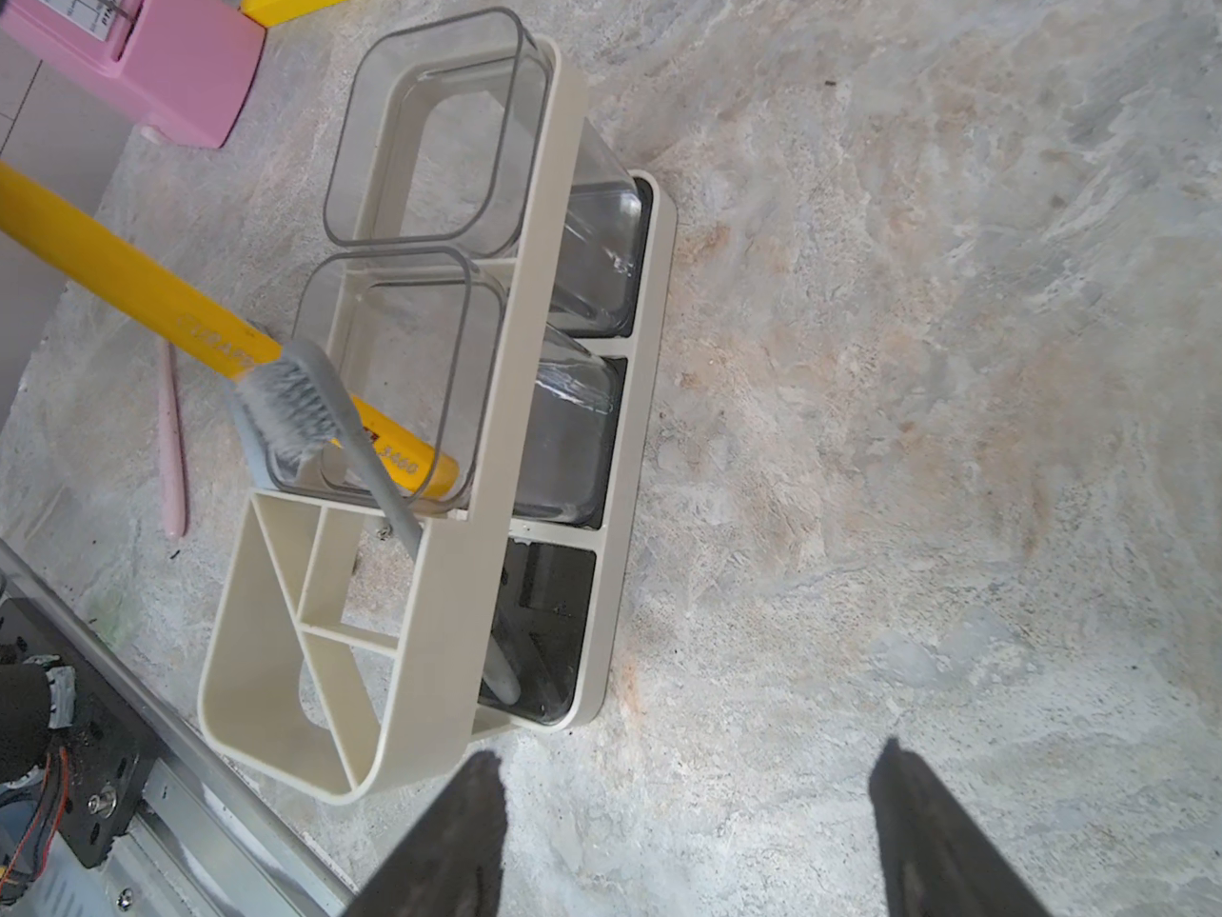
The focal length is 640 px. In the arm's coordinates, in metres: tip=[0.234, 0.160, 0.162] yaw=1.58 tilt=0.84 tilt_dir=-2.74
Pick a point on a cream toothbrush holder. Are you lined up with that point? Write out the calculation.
Cream toothbrush holder: at (524, 283)
Where the gripper would land, going straight down: (859, 689)
Gap right in the image: about -0.083 m
Gap up in the image: about 0.118 m
Image right, in the arm's axes = (cos(yaw), sin(yaw)) = (cos(1.58), sin(1.58)) = (-0.009, 1.000)
Image up, in the arm's axes = (-sin(yaw), cos(yaw)) = (-1.000, -0.009)
Move = gap right * image right + gap up * image up = -0.083 * (-0.009, 1.000) + 0.118 * (-1.000, -0.009) = (-0.117, -0.084) m
New position = tip + move = (0.234, 0.160) + (-0.117, -0.084) = (0.117, 0.076) m
Distance to move = sqrt((-0.117)^2 + (-0.084)^2) = 0.144 m
Lined up (within 0.02 m)? 0.144 >= 0.02, so no
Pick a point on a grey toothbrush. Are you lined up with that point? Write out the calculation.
Grey toothbrush: at (286, 414)
Where the gripper would land, going straight down: (859, 689)
Gap right in the image: about -0.109 m
Gap up in the image: about 0.066 m
Image right, in the arm's axes = (cos(yaw), sin(yaw)) = (cos(1.58), sin(1.58)) = (-0.009, 1.000)
Image up, in the arm's axes = (-sin(yaw), cos(yaw)) = (-1.000, -0.009)
Move = gap right * image right + gap up * image up = -0.109 * (-0.009, 1.000) + 0.066 * (-1.000, -0.009) = (-0.065, -0.110) m
New position = tip + move = (0.234, 0.160) + (-0.065, -0.110) = (0.169, 0.050) m
Distance to move = sqrt((-0.065)^2 + (-0.110)^2) = 0.128 m
Lined up (within 0.02 m)? 0.128 >= 0.02, so no
